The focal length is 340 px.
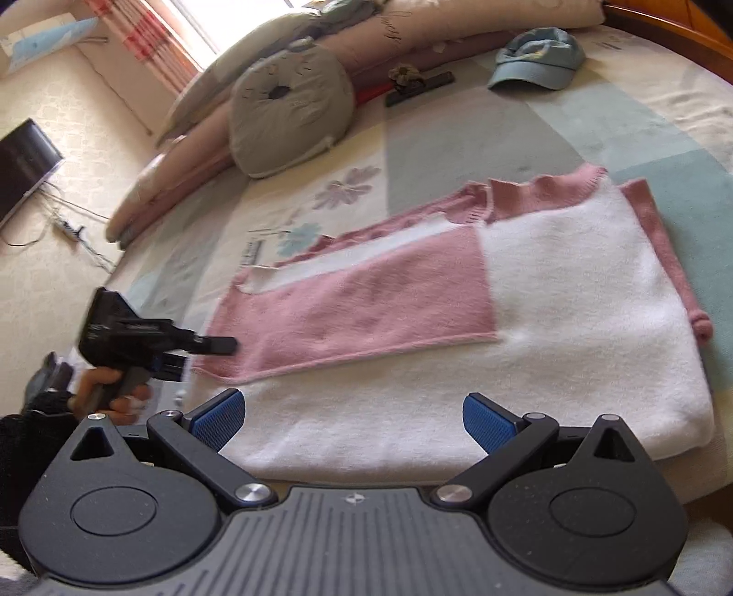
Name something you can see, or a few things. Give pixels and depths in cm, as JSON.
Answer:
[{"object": "sweater", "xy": [526, 321], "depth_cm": 20.6}]

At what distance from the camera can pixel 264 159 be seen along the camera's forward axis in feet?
2.157

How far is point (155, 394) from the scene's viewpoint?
0.421 metres

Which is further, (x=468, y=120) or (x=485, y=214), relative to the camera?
(x=468, y=120)

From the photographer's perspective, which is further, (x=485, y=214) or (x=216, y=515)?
(x=485, y=214)

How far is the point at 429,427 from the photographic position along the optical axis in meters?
0.204

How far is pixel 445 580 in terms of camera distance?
0.037 m

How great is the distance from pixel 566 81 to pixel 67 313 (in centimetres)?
215.1

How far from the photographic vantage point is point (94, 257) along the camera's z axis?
1562 mm

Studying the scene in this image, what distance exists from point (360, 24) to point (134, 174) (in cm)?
209.3

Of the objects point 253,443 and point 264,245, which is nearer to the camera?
point 253,443

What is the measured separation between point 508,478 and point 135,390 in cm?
35.1

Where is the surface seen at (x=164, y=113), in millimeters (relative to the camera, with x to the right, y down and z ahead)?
(-1524, -1610, 2068)

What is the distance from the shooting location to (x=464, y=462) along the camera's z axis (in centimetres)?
17.7

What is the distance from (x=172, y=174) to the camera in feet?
3.127

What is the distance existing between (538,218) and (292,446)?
272 millimetres

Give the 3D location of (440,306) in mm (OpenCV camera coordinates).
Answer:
(63, -7, 245)

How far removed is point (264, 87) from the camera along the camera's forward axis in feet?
2.139
